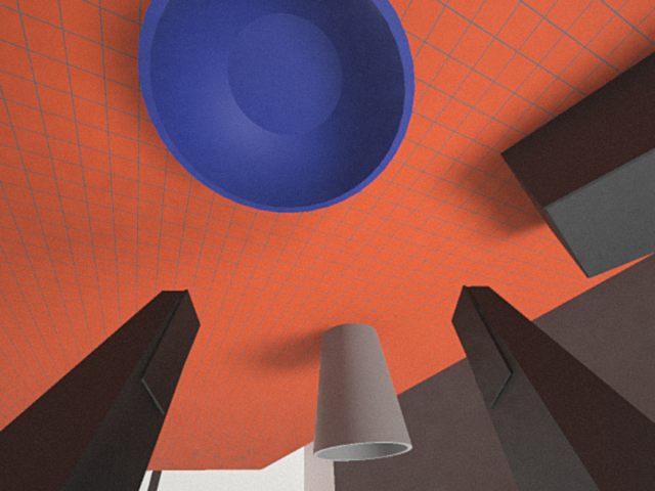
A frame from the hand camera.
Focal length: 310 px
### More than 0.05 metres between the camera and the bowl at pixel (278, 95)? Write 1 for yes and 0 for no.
1

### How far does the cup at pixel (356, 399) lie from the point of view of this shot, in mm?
223

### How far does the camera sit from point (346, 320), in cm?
26.8

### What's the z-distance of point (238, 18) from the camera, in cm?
10.1

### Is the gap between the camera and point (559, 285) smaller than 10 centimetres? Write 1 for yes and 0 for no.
0

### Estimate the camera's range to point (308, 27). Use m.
0.106

